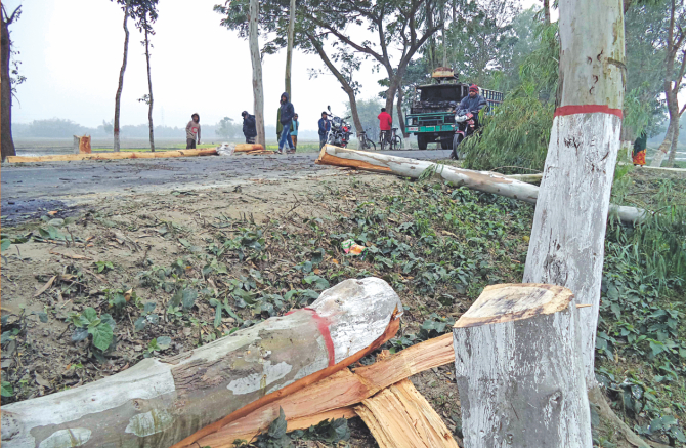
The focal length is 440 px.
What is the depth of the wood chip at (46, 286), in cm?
262.7
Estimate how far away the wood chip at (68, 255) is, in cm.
298.9
